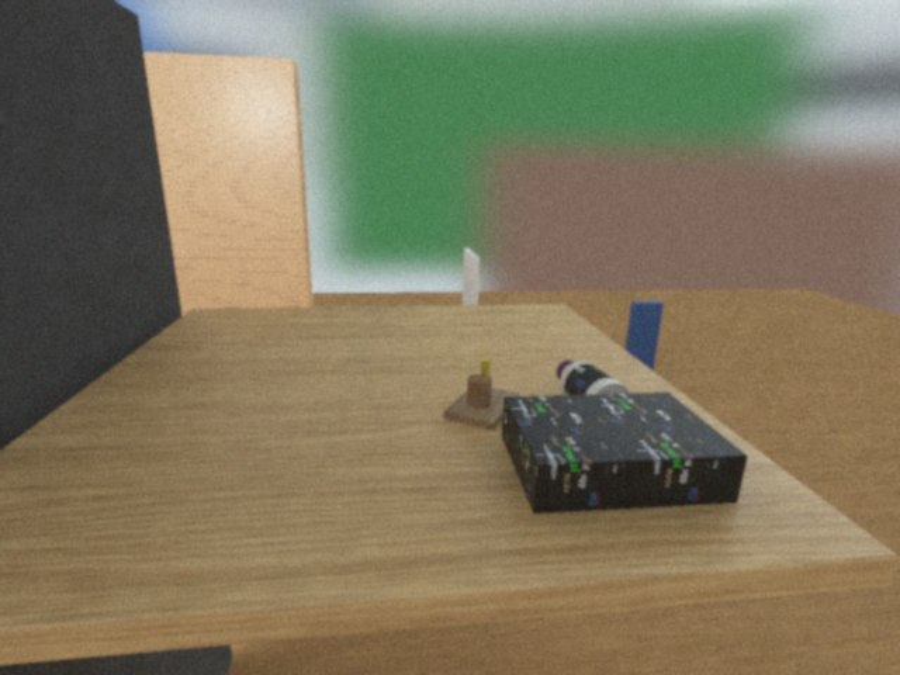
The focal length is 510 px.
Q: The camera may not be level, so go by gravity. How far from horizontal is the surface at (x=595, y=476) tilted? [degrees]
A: 90
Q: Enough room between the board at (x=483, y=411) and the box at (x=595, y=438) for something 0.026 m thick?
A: no
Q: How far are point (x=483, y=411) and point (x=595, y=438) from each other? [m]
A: 0.156
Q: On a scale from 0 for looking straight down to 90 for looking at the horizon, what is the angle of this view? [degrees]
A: 72
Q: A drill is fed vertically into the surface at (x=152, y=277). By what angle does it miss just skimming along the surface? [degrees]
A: 0
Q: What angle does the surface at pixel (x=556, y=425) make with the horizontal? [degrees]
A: 0
